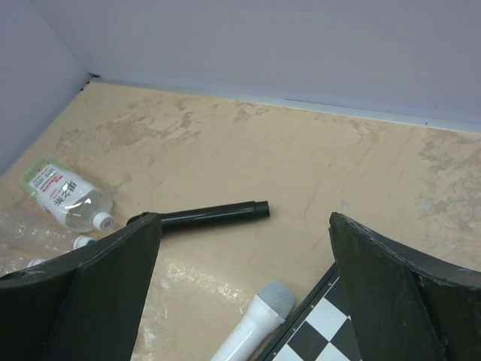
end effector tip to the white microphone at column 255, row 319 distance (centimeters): 25
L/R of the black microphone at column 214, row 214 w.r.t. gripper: left
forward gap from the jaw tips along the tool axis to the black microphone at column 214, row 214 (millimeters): 178
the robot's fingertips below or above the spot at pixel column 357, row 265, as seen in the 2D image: above
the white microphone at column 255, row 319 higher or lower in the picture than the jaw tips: lower
